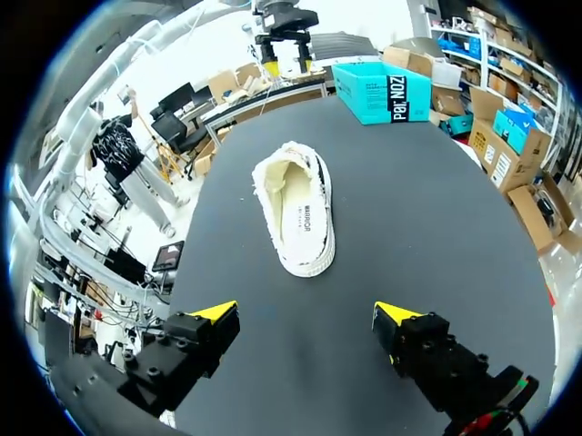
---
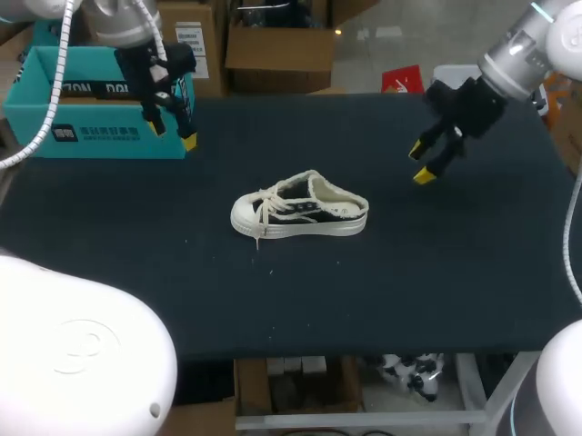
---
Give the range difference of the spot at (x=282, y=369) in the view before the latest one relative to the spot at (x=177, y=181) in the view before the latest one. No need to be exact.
-220 cm.

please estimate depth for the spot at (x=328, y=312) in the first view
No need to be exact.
22 cm.

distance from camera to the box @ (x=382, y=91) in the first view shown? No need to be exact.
36 cm.

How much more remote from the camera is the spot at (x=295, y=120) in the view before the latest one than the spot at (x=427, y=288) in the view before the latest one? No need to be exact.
36 cm.

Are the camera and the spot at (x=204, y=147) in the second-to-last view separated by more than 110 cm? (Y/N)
Y.

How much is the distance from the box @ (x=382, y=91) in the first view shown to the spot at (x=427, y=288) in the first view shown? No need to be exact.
46 cm.

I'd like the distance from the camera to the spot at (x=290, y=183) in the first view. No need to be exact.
31 cm.

